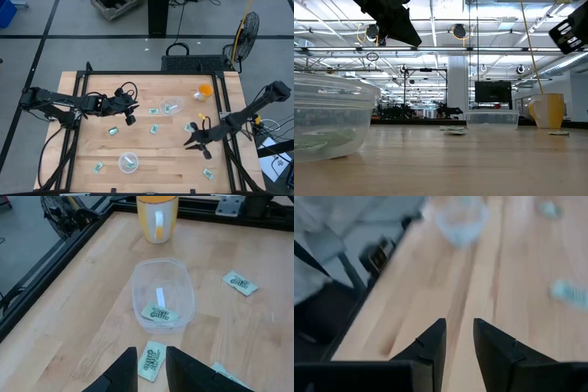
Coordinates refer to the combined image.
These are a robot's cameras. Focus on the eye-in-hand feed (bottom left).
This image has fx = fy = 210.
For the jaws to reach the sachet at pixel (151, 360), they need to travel 2.2 cm to the right, 11.9 cm down and 18.4 cm forward.
